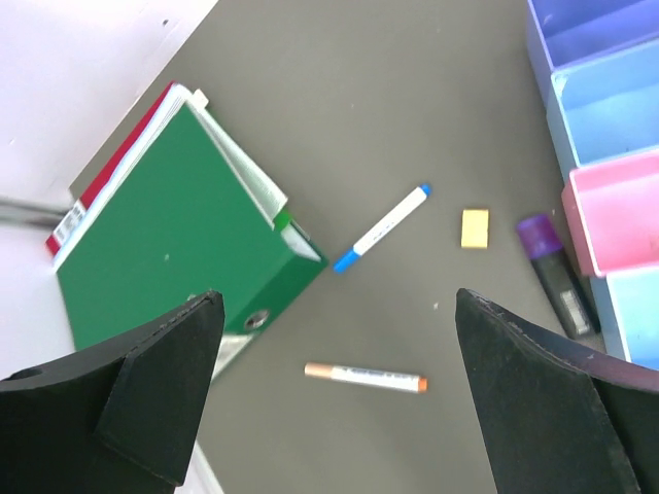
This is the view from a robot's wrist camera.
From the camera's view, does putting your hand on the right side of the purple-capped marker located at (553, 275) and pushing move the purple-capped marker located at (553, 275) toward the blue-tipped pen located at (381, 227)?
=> Yes.
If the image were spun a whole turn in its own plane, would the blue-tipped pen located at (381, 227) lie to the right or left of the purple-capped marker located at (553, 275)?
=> Left.
